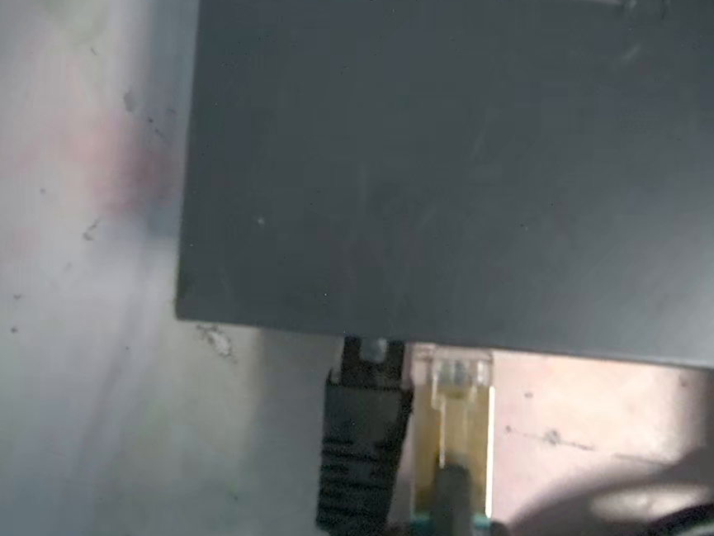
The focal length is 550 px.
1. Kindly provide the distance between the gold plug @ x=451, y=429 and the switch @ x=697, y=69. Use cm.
6.4 cm
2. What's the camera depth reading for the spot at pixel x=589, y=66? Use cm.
7.7 cm
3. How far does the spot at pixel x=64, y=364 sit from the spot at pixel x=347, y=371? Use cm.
5.2 cm
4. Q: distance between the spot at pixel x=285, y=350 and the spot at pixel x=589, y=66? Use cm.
6.9 cm
